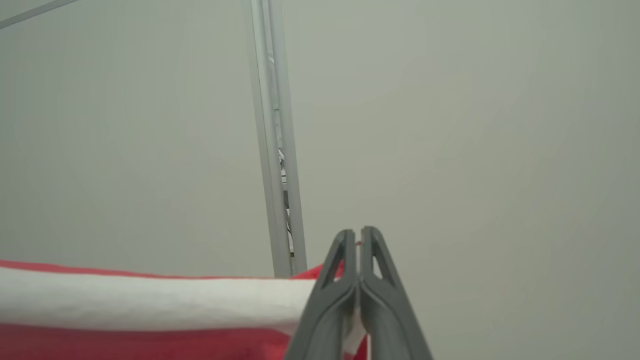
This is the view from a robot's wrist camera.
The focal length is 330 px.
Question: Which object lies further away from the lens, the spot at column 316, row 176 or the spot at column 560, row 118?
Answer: That would be the spot at column 316, row 176.

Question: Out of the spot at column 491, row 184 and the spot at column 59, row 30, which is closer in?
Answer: Closer: the spot at column 491, row 184

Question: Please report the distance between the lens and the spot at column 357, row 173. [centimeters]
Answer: That's 53.5 centimeters.

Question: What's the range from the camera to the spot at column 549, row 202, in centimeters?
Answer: The spot at column 549, row 202 sits about 44.1 centimeters away.

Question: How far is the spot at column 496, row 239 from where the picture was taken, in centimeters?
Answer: Somewhere near 47.0 centimeters.

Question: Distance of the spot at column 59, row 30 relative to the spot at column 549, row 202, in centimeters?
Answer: Straight line: 94.3 centimeters.

